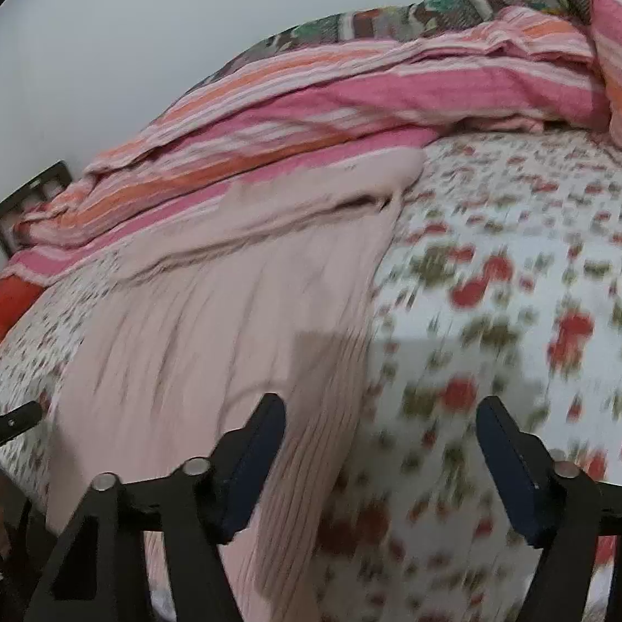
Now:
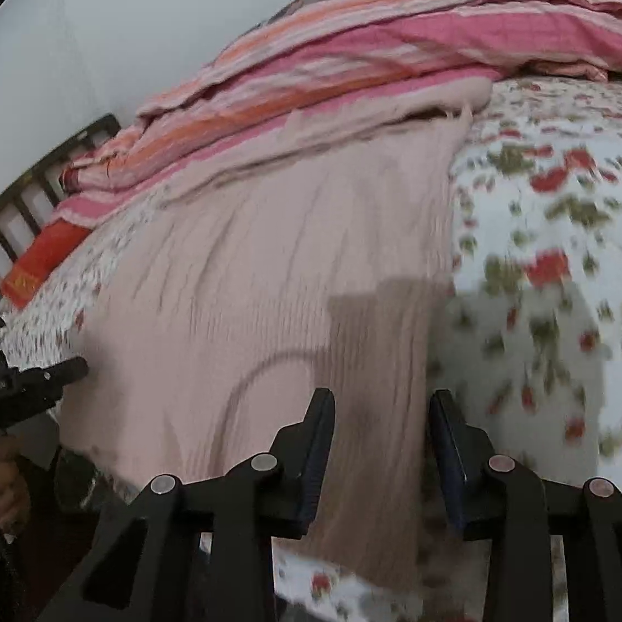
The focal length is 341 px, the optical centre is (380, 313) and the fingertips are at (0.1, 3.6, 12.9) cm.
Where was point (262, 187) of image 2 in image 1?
[206, 278]
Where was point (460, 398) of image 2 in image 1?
[384, 505]
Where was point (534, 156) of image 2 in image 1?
[456, 260]
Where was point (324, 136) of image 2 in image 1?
[262, 225]
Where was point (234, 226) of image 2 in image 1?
[183, 320]
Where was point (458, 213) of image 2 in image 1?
[380, 334]
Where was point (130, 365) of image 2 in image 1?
[96, 459]
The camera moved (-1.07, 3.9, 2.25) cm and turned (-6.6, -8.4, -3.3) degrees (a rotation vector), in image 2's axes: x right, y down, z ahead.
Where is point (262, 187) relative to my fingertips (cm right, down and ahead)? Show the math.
Same point in image 1: (206, 278)
Lens distortion: too large to triangulate
Depth: about 24.6 cm
Right of the camera: about -9.4 cm
Down from the camera: about -9.9 cm
From the fingertips = (right, down, depth) - fingertips = (-9.4, -9.9, 24.6) - (0.1, 3.6, 12.9) = (-9.5, -13.5, 11.7) cm
Between the fingers? no
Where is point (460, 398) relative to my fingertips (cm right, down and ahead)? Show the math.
Same point in image 1: (384, 505)
Lens distortion: too large to triangulate
Depth: about 11.5 cm
Right of the camera: about 2.8 cm
Down from the camera: about 3.0 cm
From the fingertips = (right, down, depth) - fingertips = (2.8, 3.0, 11.5) - (0.1, 3.6, 12.9) = (2.7, -0.6, -1.4) cm
Between the fingers? maybe
